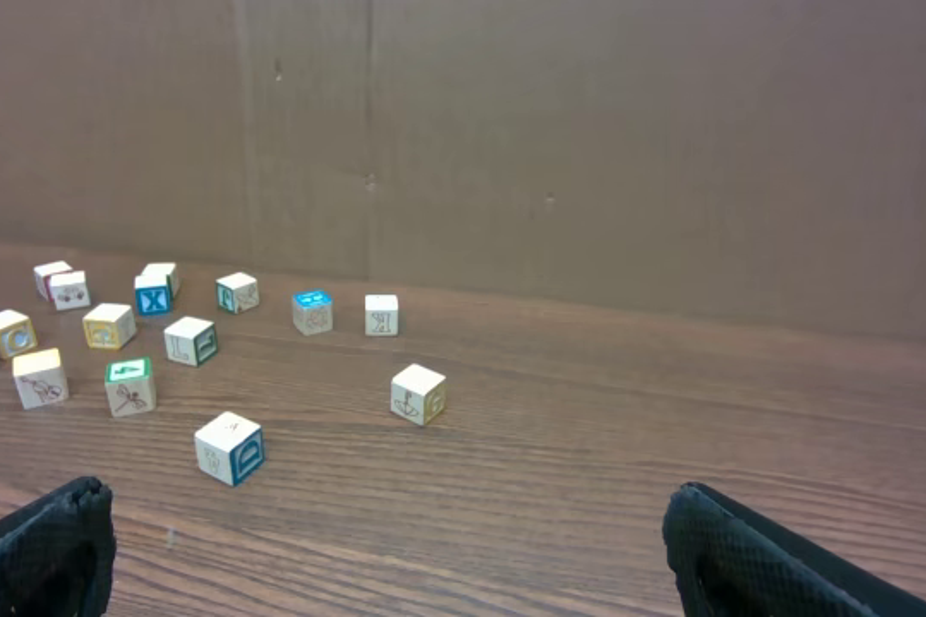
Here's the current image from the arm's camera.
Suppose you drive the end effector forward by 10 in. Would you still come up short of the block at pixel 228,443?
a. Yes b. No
b
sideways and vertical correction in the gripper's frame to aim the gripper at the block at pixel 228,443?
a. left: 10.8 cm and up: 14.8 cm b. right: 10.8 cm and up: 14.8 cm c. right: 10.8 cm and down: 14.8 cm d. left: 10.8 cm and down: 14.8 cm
d
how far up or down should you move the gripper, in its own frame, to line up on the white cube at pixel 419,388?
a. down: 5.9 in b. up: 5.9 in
a
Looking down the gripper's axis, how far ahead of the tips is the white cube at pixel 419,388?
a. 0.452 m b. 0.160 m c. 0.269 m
c
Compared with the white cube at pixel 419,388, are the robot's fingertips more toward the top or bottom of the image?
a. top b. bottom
b
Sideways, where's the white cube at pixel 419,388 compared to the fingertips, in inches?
right: 0.4 in
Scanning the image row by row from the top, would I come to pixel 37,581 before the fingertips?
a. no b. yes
a
